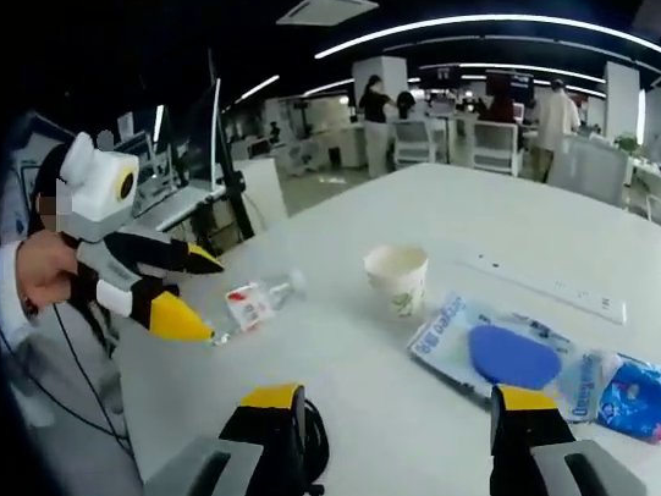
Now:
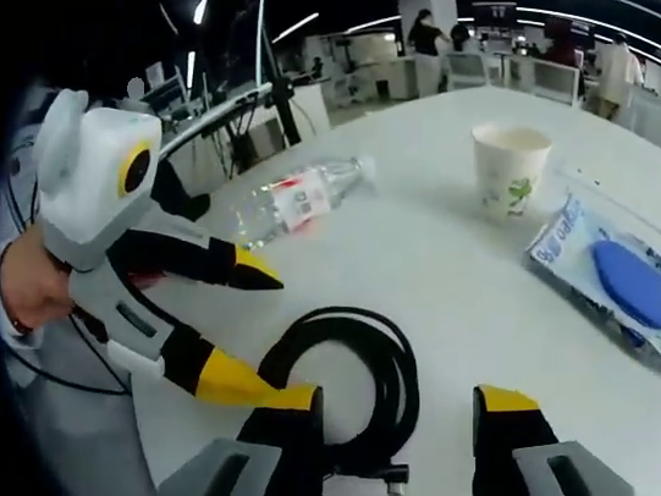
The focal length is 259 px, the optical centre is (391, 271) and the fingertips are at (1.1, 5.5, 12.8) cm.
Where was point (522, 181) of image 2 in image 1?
[401, 295]
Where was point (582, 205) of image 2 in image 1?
[463, 300]
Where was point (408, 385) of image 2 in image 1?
[321, 433]
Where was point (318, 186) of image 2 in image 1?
[261, 299]
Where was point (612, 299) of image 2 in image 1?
[482, 376]
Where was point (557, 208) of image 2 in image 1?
[439, 307]
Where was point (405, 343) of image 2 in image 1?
[314, 410]
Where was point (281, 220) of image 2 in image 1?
[237, 323]
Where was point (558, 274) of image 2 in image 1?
[432, 363]
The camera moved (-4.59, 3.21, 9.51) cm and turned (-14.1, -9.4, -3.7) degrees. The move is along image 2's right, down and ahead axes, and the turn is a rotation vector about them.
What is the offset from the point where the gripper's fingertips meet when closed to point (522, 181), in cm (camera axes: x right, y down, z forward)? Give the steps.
In image 1: (401, 295)
Lens distortion: too large to triangulate
Estimated depth ≈ 18.0 cm
Right of the camera ≈ 10.5 cm
Down from the camera ≈ -7.2 cm
From the fingertips = (right, down, depth) - fingertips = (10.5, -7.2, 18.0) - (1.1, 5.5, 12.8) = (9.4, -12.7, 5.2) cm
Would the fingertips close on that exact spot? no
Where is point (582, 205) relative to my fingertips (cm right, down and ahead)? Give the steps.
In image 1: (463, 300)
Lens distortion: too large to triangulate
Estimated depth ≈ 19.7 cm
Right of the camera ≈ 18.7 cm
Down from the camera ≈ -6.4 cm
From the fingertips = (right, down, depth) - fingertips = (18.7, -6.4, 19.7) - (1.1, 5.5, 12.8) = (17.6, -11.9, 6.9) cm
Would the fingertips close on that exact spot? no
